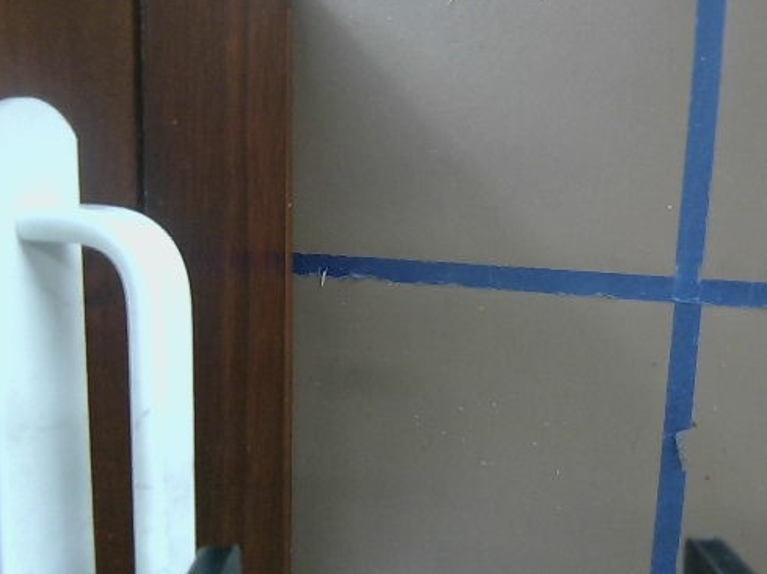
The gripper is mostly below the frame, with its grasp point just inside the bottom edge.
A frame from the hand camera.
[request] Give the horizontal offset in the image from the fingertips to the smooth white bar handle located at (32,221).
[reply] Maybe 86 millimeters to the left.
